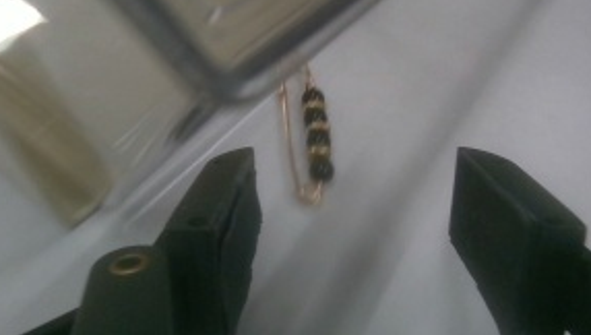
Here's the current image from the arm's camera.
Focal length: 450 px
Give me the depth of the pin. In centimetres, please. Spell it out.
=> Fourteen centimetres.
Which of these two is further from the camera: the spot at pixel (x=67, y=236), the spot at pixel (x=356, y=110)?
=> The spot at pixel (x=356, y=110).
